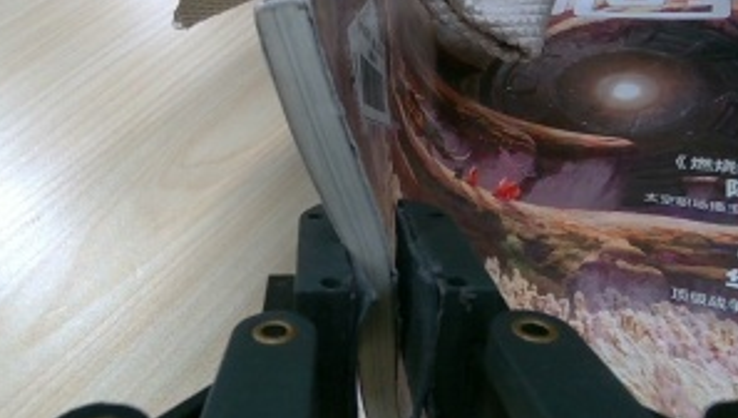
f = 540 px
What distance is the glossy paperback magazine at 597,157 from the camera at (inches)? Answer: 7.3in.
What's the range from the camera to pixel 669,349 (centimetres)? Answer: I'd say 12.8cm.
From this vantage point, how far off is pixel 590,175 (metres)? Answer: 0.181m.
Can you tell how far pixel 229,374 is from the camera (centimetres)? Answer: Depth: 6.1cm.
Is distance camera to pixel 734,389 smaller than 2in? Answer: no
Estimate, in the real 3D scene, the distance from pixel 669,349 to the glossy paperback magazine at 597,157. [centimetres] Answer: Approximately 7.6cm.
